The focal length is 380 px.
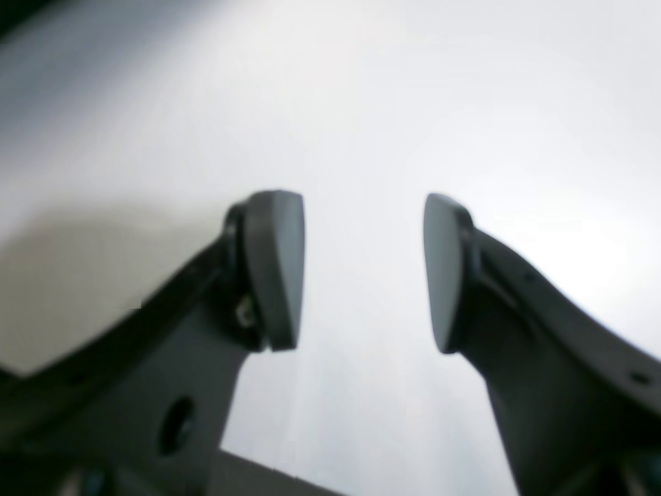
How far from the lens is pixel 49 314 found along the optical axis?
0.16 metres

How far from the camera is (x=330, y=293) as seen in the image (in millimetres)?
164

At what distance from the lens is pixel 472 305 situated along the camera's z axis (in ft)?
0.26

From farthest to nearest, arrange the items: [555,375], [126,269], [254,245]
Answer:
[126,269]
[254,245]
[555,375]

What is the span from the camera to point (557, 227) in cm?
17.6

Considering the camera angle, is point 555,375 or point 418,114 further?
point 418,114

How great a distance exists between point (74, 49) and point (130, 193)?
0.06 meters

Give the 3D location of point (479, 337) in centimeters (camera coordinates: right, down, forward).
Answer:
(3.3, 2.0, 8.1)

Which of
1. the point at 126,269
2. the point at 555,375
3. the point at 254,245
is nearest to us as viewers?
the point at 555,375

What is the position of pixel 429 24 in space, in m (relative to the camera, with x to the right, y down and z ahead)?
(0.047, -0.105, 0.173)

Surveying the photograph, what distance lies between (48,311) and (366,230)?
0.13 metres

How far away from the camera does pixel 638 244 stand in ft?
0.59

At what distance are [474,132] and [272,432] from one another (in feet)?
0.53

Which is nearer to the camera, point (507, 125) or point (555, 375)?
point (555, 375)

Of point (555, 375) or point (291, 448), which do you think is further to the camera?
point (291, 448)

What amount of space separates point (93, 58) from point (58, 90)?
1.9 cm

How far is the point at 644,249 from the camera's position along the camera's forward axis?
181 mm

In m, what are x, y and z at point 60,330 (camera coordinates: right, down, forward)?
(-0.104, 0.032, 0.156)

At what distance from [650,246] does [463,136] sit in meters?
0.12

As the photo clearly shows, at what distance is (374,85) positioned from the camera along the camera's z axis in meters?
0.17

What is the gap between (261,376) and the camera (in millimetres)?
160

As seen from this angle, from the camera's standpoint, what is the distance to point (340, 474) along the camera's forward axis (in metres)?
0.16

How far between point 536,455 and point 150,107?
0.18 meters
